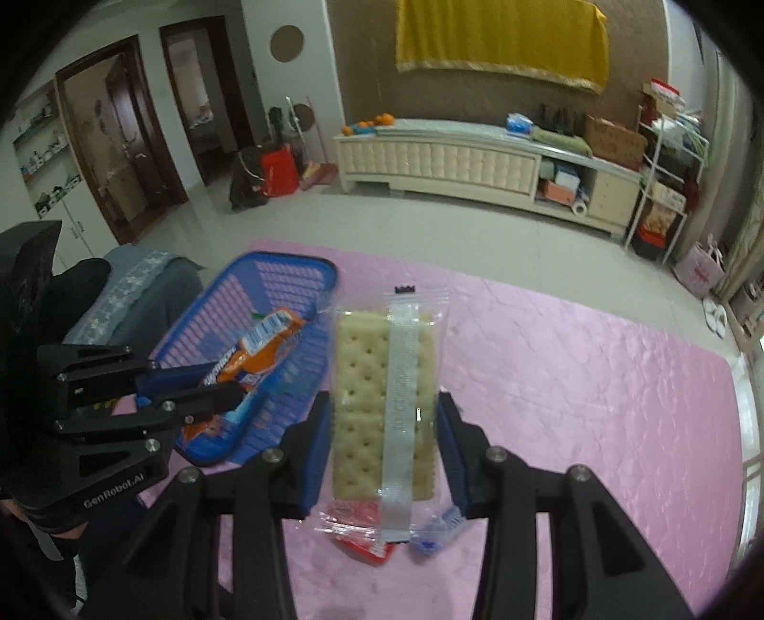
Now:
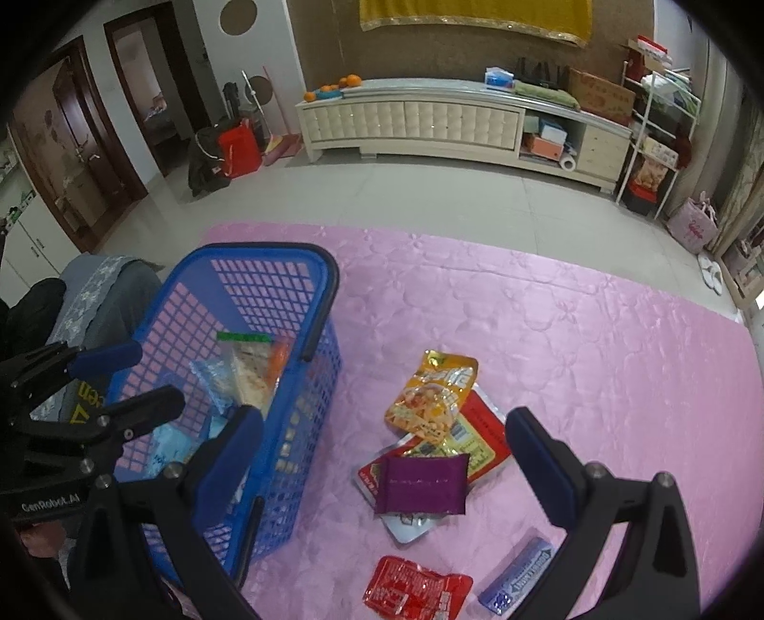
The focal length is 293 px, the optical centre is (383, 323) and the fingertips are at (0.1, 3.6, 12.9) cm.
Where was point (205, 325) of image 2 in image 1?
[243, 310]
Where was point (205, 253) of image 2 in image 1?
[251, 256]
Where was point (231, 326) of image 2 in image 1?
[262, 314]
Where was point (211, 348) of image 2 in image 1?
[246, 326]
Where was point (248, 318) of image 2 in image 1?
[275, 308]
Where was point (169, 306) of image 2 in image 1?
[216, 295]
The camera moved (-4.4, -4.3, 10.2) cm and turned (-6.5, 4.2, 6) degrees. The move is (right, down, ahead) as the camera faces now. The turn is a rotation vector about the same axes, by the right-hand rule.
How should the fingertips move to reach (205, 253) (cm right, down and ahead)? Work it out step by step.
Same point in image 1: (251, 256)
Lens distortion: too large to triangulate
Depth by eye: about 23.2 cm
Right of the camera: about -16.8 cm
Down from the camera: about -6.6 cm
Offset = (right, down, depth) - fingertips = (-16.8, -6.6, 23.2) - (0.1, 3.6, 12.9) = (-16.9, -10.2, 10.3) cm
If I closed now, would that point be between the fingertips? no
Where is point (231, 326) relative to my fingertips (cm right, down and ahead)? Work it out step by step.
Same point in image 1: (262, 314)
Lens distortion: significant, but it mostly cancels in the depth
With the camera's turn undone = (262, 314) rotated by (6.5, -4.2, -6) degrees = (233, 294)
Parallax in y = 294 - 326 = -32 px
Pixels from centre = 294 - 323 = -29 px
Depth = (focal length * move down - pixels from centre * move ahead) / parallax = (293 * (-4.3) - (-29) * 10.2) / (-32) = (-1259.9 - (-295.8)) / (-32) = -964.1 / (-32) = 30.1 cm
Right of the camera: about -17.3 cm
Down from the camera: about 0.4 cm
Offset = (right, down, depth) - fingertips = (-17.3, 0.4, 30.1) - (0.1, 3.6, 12.9) = (-17.4, -3.2, 17.2) cm
If I closed now, would that point be between the fingertips? no
